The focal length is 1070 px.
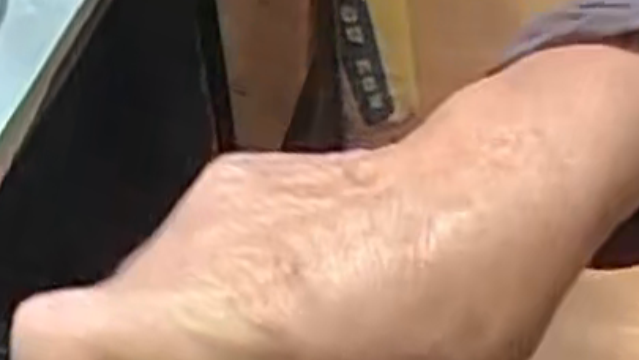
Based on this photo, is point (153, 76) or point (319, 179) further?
point (153, 76)

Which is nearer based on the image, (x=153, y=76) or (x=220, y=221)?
(x=220, y=221)

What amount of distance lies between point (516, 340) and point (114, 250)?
0.972 metres

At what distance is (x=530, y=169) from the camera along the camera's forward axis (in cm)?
24.8

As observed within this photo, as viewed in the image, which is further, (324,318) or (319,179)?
(319,179)

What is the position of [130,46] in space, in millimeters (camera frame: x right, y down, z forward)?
(-163, -115, 924)

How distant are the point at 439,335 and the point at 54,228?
0.975 metres

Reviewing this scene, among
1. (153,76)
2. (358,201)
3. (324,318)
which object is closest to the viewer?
(324,318)

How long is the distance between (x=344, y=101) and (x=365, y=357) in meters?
1.300

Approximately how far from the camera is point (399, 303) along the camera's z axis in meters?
0.227

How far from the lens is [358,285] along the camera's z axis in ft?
0.741

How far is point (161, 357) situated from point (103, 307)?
0.69 inches

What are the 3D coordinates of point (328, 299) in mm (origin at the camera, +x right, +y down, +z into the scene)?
(2, 25, 224)

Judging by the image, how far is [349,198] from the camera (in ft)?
0.812

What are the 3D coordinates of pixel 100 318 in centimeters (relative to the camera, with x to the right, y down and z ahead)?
(-4.4, 2.8, 21.9)

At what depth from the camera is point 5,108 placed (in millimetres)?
452

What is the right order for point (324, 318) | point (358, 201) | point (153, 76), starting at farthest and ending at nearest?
point (153, 76), point (358, 201), point (324, 318)

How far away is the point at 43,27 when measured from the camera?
49.5 cm

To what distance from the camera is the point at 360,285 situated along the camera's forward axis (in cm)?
22.6

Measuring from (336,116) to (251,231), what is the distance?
1299 mm

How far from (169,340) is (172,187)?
860 mm

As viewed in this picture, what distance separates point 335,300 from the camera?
224 millimetres

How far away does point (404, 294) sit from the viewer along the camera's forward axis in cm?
22.8
